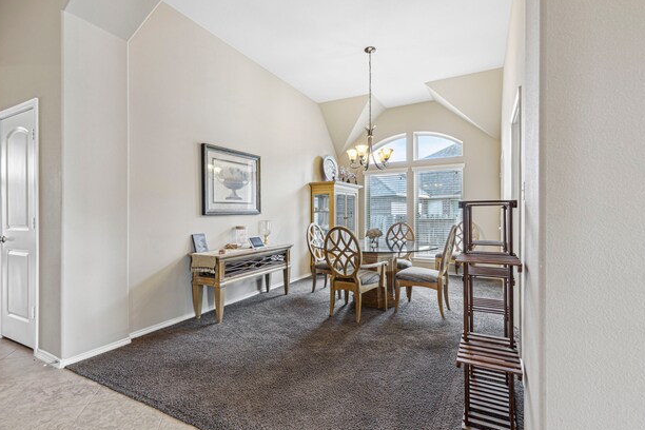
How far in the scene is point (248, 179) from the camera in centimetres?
428

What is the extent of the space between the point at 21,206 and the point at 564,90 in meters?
3.89

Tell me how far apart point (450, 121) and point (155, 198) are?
198 inches

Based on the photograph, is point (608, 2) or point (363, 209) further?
point (363, 209)

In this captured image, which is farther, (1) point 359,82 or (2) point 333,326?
(1) point 359,82

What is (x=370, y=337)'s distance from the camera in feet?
9.40

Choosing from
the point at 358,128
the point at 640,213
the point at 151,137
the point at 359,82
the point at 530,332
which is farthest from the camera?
the point at 358,128

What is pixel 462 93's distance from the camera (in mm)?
4808

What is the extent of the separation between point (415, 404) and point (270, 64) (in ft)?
14.6

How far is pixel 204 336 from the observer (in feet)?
9.67

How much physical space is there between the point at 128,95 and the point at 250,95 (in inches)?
69.4

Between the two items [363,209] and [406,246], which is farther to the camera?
[363,209]

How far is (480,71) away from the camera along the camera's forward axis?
4.53 metres

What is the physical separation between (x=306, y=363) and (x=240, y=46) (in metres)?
3.84

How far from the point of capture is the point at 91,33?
2558 millimetres

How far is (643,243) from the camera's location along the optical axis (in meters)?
0.86

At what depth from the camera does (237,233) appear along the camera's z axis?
4007 mm

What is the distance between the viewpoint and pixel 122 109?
109 inches

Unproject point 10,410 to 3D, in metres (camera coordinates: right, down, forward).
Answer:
(-1.89, 1.18, 1.90)

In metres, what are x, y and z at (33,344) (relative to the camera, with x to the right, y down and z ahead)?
(-2.47, 1.10, 2.68)

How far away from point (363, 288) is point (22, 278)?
3144 millimetres

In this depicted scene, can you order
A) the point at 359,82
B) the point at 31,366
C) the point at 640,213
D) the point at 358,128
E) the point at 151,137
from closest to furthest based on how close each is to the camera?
the point at 640,213 < the point at 31,366 < the point at 151,137 < the point at 359,82 < the point at 358,128

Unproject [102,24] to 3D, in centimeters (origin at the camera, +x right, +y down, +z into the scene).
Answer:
(-185, -160, 260)
